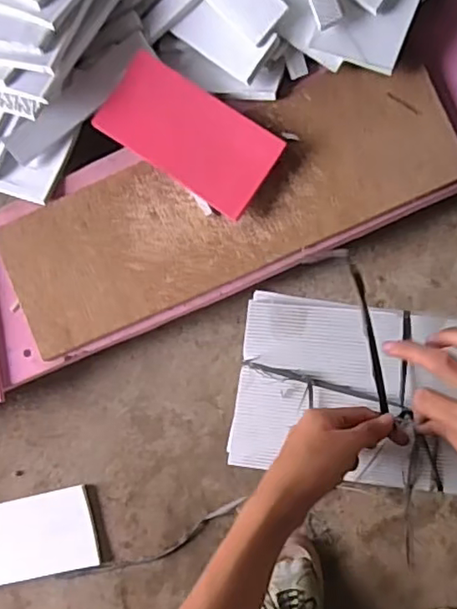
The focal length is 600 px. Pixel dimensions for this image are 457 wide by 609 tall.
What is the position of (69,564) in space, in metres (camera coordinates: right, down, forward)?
(-0.259, 0.426, 0.951)

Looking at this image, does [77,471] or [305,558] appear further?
[77,471]

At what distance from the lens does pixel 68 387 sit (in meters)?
1.023

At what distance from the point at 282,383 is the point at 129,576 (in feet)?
2.123

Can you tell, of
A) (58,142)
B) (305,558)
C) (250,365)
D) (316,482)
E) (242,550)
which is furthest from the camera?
(58,142)

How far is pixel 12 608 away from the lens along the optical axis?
3.245ft

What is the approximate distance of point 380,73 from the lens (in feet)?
2.871

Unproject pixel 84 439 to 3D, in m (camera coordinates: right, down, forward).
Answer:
(-0.240, 0.230, 1.002)

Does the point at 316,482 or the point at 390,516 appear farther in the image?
the point at 390,516

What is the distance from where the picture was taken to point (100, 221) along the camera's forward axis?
959 millimetres

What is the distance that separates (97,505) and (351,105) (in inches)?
29.37

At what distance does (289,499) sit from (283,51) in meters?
0.749

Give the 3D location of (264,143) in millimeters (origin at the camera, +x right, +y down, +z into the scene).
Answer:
(53, -225, 886)

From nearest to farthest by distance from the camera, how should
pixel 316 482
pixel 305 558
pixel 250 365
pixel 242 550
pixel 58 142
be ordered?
pixel 242 550
pixel 316 482
pixel 250 365
pixel 305 558
pixel 58 142

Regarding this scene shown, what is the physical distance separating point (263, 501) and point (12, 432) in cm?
79.0

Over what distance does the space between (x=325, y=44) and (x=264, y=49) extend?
0.086 meters

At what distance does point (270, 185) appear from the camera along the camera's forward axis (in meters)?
0.906

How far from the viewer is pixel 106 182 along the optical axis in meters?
0.969

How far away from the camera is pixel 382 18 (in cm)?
86.8

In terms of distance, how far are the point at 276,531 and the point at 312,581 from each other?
0.588 meters

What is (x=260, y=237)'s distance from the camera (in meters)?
0.909

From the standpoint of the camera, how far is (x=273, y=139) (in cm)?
88.3

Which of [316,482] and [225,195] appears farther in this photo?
[225,195]
